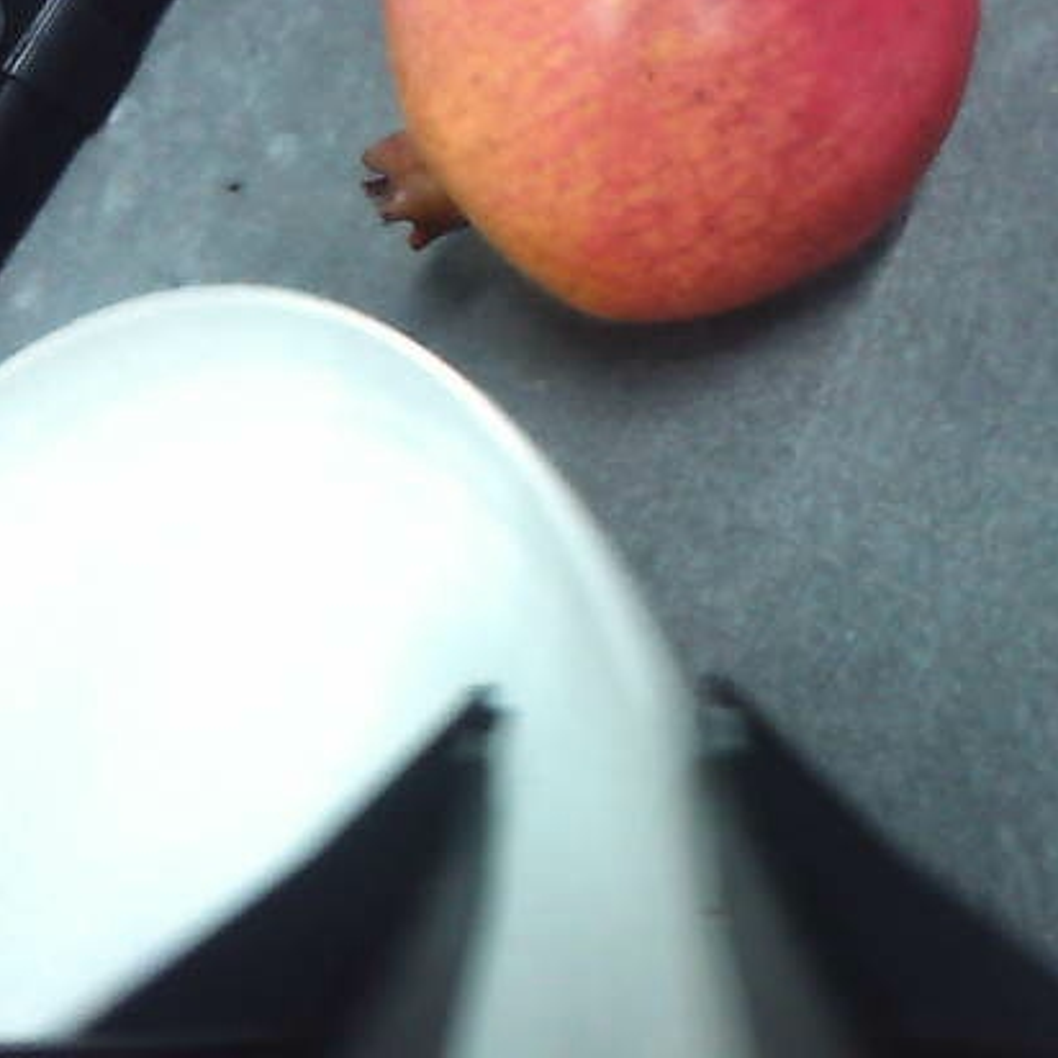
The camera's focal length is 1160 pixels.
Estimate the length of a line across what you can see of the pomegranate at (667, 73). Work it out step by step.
Actual size ≈ 7.4 cm
Opposite edges: (394, 73), (966, 73)
Size in the image = 966 - 394 = 572 px
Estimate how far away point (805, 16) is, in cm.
13.5
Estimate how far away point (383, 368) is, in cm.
18.5
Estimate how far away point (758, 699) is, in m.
0.16
